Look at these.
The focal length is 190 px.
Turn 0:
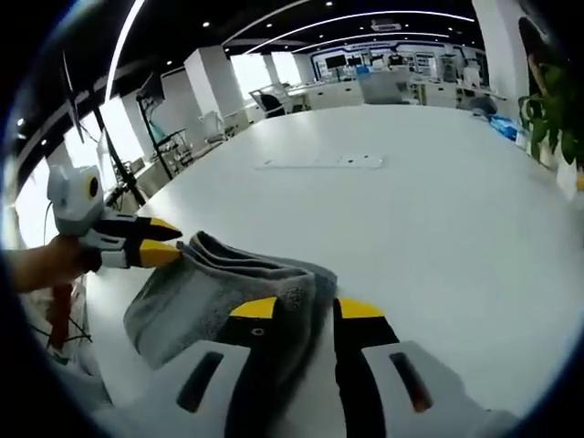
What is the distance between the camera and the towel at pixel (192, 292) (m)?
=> 0.154
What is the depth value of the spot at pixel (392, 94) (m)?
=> 1.674
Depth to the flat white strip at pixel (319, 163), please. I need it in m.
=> 0.368
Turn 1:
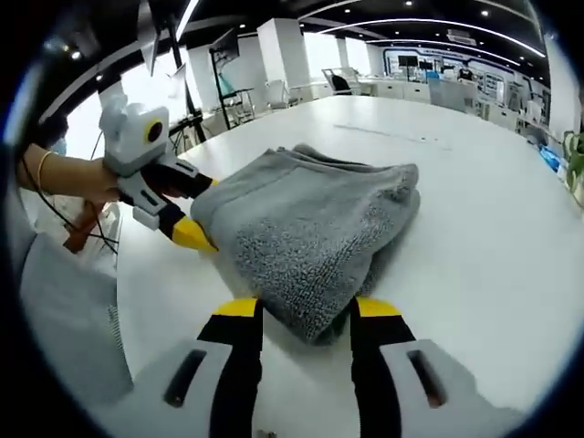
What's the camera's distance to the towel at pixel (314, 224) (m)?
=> 0.133
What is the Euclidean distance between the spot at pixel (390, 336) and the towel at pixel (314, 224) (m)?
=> 0.087
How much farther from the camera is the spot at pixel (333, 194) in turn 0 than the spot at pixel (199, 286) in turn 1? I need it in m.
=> 0.122
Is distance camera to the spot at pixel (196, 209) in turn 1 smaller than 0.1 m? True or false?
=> False.
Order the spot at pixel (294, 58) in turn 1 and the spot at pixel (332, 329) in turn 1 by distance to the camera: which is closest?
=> spot at pixel (332, 329) in turn 1
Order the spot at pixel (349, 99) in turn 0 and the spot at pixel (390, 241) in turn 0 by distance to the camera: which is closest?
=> spot at pixel (390, 241) in turn 0
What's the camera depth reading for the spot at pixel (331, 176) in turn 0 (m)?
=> 0.318
